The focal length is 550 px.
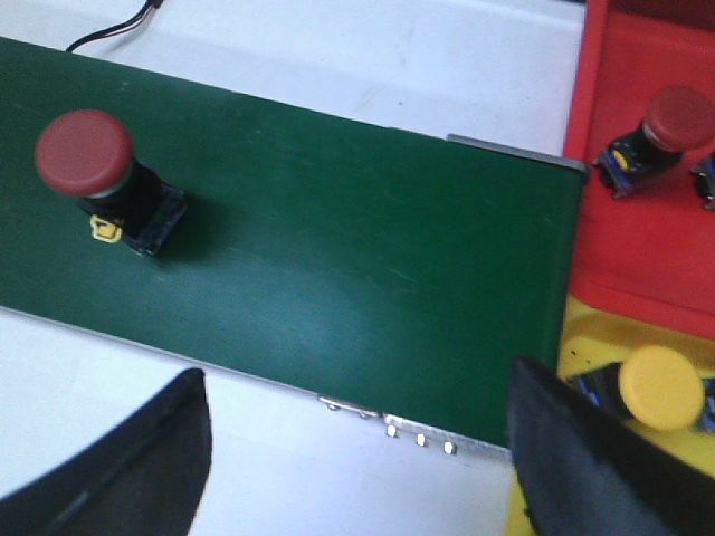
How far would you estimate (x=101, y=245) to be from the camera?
0.946 feet

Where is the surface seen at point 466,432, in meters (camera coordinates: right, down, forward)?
(0.053, 0.084, 0.262)

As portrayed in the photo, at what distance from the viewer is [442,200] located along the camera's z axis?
0.971 feet

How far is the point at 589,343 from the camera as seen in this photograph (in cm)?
33.7

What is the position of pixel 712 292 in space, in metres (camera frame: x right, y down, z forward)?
(0.224, 0.023, 0.347)

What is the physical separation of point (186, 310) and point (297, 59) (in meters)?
0.216

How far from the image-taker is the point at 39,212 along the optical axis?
0.965 ft

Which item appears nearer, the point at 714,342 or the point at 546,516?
the point at 546,516

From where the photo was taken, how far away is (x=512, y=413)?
0.115 meters

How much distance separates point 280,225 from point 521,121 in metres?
0.199

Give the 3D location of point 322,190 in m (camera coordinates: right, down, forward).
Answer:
(-0.017, -0.035, 0.297)

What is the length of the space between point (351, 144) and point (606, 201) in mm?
180

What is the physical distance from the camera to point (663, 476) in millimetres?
71

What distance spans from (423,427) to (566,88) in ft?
0.880

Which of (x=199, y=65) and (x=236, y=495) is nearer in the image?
(x=236, y=495)

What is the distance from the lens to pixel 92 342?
346 millimetres

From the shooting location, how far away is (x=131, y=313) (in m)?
0.279

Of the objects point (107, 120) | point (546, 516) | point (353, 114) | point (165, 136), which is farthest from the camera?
point (353, 114)

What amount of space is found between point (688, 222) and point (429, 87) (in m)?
0.194

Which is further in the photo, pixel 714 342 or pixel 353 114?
pixel 353 114

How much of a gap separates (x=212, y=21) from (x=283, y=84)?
0.250 feet

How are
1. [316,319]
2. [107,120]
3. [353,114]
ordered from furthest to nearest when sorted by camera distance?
[353,114], [316,319], [107,120]

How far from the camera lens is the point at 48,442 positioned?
0.330 meters
